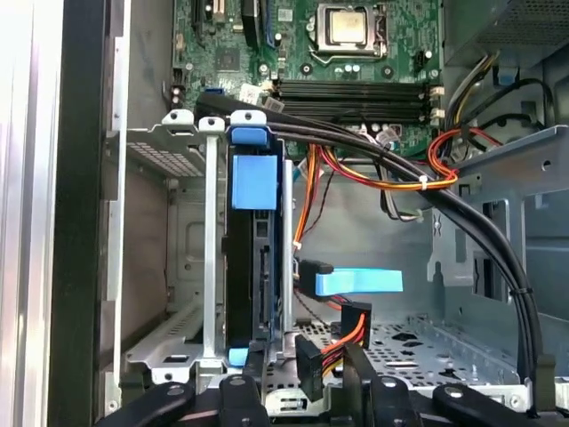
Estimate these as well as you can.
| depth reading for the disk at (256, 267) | 7 inches |
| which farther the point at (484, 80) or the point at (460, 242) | the point at (484, 80) |
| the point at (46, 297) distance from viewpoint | 12 inches |
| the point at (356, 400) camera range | 5 inches |
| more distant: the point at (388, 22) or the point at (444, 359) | the point at (388, 22) |
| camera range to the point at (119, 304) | 6 inches |
